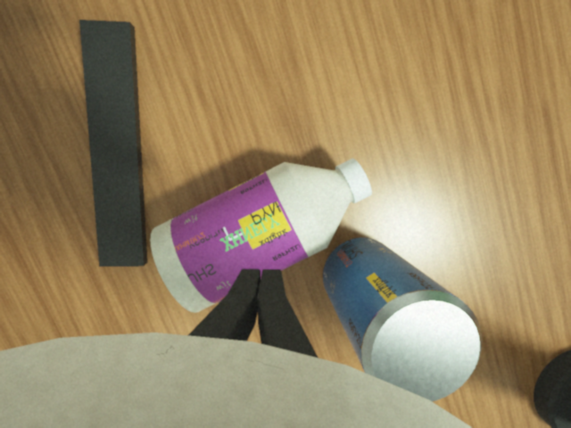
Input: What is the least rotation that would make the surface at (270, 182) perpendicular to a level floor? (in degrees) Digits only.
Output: 35
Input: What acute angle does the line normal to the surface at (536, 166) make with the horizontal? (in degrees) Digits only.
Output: 90
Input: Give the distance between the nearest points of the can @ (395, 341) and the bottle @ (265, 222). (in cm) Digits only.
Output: 1.8
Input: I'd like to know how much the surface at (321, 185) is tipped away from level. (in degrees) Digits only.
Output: 44
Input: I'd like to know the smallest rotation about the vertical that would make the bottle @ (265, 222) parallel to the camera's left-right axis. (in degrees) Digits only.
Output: 26
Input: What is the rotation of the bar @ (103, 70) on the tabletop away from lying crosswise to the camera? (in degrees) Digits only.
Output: 89
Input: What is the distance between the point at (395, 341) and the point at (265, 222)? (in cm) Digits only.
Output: 10.0
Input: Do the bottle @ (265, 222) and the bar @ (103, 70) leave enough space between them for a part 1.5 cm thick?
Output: Yes
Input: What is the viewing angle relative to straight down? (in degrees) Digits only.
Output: 11
